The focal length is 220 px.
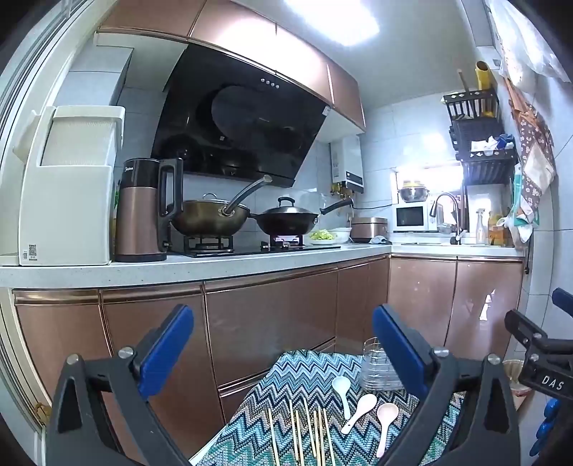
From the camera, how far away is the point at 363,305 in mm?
1066

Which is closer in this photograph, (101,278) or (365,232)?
(101,278)

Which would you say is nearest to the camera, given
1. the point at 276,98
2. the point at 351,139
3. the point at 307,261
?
the point at 307,261

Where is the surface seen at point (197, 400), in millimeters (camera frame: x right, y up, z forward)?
(-246, -458, 476)

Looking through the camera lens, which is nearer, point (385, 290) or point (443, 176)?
point (385, 290)

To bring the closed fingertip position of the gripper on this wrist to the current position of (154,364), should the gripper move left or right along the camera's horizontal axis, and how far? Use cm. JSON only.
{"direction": "left", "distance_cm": 5.5}

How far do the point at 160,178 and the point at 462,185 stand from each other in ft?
6.29

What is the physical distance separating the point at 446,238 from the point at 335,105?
4.245 feet

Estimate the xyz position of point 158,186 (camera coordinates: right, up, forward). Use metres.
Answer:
(-0.315, 0.137, 0.478)

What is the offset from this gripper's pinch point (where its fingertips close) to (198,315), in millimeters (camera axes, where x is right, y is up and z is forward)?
(-211, -149, 368)

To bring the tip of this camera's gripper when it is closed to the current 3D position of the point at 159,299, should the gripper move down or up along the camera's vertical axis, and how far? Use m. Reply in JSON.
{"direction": "down", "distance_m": 0.098}

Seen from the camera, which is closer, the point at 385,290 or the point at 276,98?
the point at 276,98

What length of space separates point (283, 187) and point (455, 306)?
4.358 feet

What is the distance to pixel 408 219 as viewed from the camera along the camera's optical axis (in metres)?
1.66

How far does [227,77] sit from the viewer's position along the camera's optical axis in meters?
0.74

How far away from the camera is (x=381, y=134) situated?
1.81m

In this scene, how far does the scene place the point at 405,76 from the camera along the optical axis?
123.4 cm

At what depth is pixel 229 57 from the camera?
2.248 feet

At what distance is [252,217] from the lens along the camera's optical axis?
112.3 cm

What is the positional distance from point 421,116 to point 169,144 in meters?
2.01

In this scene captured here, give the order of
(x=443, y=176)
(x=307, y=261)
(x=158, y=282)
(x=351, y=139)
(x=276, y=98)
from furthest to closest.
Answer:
(x=351, y=139) > (x=443, y=176) > (x=276, y=98) > (x=307, y=261) > (x=158, y=282)

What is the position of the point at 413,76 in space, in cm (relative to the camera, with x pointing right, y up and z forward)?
(109.1, 137.2, 120.1)

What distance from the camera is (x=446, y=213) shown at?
139.9 centimetres

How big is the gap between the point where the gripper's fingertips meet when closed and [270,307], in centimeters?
55.2

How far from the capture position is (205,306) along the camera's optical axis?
0.52 meters

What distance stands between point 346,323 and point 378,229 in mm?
979

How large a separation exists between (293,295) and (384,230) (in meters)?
1.30
